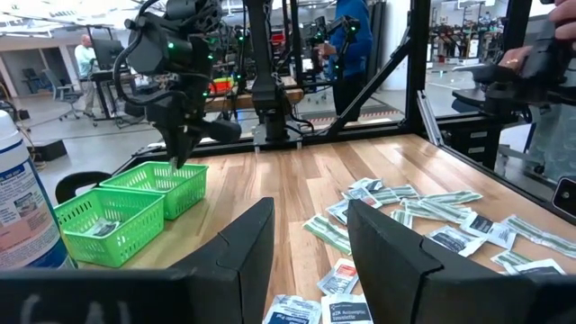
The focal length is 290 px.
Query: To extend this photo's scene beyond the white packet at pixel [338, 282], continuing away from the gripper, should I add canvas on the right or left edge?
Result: Right
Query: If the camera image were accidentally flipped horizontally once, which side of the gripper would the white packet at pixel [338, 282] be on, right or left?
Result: Left
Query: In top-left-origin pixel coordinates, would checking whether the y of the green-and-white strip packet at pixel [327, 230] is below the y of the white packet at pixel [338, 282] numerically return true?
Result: Yes
